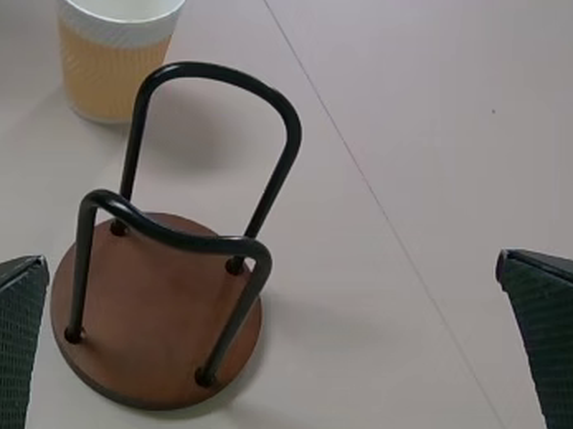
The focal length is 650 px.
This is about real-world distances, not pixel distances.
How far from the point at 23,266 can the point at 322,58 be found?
40.4cm

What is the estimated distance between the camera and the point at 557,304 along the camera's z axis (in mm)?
94

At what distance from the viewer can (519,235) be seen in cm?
43.1

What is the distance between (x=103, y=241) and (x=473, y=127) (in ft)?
0.929

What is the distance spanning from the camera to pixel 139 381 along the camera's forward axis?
289mm

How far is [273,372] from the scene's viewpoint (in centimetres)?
32.1

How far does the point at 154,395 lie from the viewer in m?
0.289

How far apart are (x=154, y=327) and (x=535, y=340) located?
23.2cm

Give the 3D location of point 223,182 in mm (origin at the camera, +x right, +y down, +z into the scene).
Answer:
(-37, -19, 381)

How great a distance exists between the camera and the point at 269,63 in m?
0.451

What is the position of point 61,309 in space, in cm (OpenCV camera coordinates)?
(-10.6, 4.5, 30.0)

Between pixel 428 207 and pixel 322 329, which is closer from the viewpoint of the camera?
pixel 322 329

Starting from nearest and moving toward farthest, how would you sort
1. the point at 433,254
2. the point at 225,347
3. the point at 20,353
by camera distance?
1. the point at 20,353
2. the point at 225,347
3. the point at 433,254

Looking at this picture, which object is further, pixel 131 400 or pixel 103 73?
pixel 103 73

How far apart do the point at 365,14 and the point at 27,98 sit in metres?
0.278

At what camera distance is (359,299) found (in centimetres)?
36.3

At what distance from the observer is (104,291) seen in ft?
1.011

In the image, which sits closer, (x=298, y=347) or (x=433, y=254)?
(x=298, y=347)

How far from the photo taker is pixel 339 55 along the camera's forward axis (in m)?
0.479

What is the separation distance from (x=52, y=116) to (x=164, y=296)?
13.6 centimetres

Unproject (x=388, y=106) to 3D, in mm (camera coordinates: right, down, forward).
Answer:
(70, -76, 464)

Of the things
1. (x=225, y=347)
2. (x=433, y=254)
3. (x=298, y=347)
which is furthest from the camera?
(x=433, y=254)

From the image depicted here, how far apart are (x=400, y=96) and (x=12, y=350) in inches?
16.55
